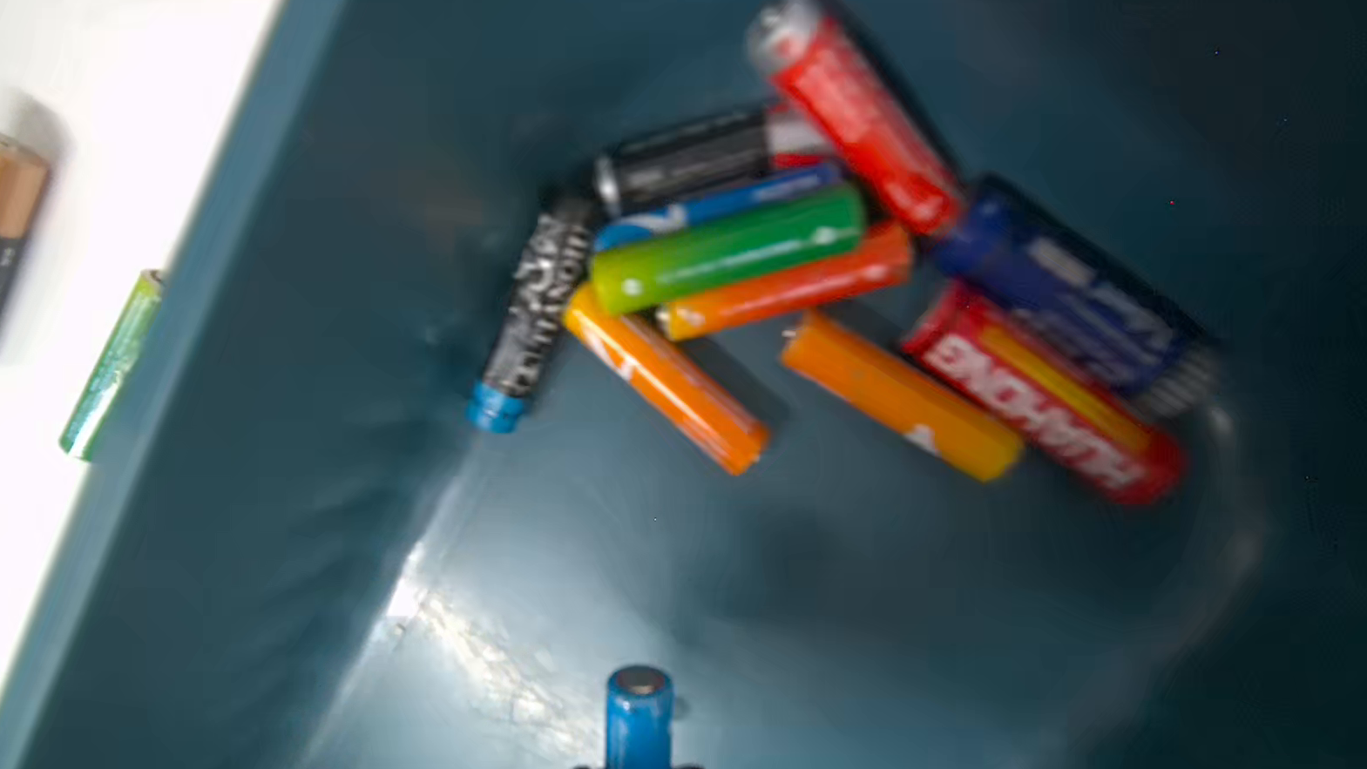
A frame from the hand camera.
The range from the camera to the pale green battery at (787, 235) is 3.7 inches.
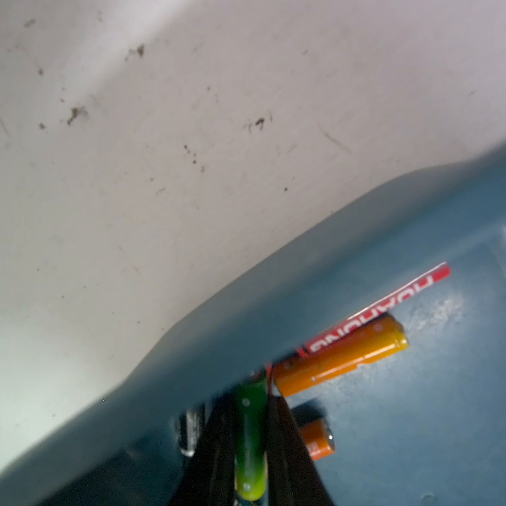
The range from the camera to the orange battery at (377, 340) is 3.3 inches.
